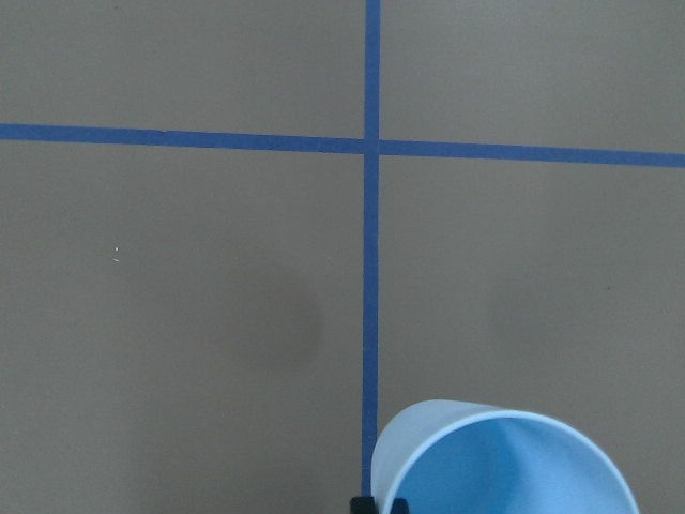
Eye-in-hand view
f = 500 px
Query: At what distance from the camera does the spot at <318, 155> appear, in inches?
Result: 12.8 inches.
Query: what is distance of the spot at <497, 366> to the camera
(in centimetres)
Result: 33.4 centimetres.
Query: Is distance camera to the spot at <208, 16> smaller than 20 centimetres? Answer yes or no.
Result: No.
